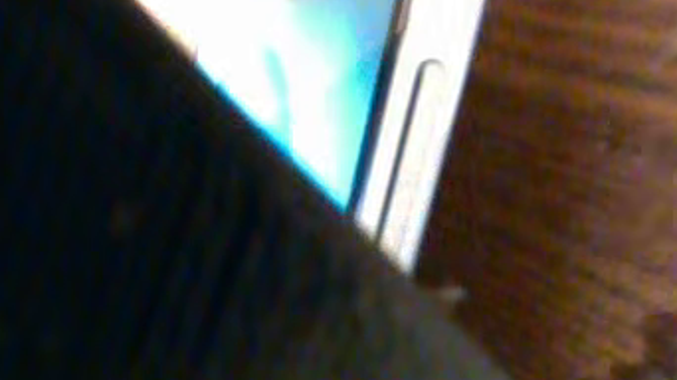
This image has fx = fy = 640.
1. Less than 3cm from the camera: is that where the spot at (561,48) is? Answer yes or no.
no
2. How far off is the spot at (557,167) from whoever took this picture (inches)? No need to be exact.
about 3in
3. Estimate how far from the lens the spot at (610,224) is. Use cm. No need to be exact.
about 7cm
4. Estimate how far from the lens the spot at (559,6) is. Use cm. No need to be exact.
about 8cm
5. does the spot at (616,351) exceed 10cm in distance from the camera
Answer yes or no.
no
